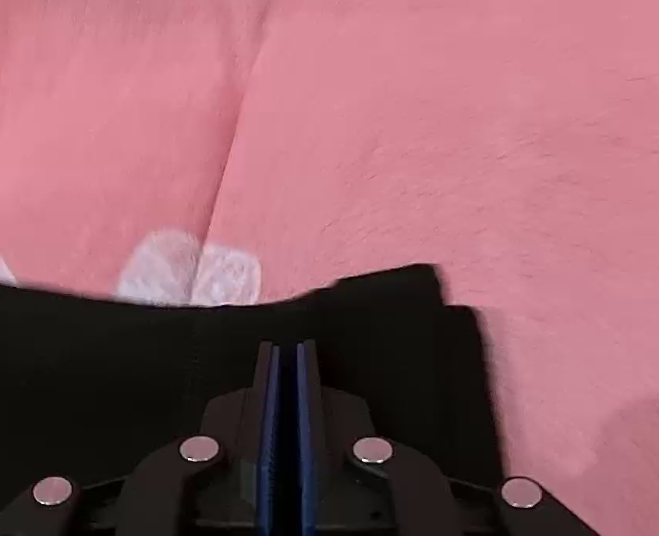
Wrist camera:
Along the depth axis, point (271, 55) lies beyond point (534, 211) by 14.4cm.
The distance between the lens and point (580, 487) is 12.2cm.
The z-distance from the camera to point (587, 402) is 13.6cm.
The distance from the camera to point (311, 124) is 26.4cm.
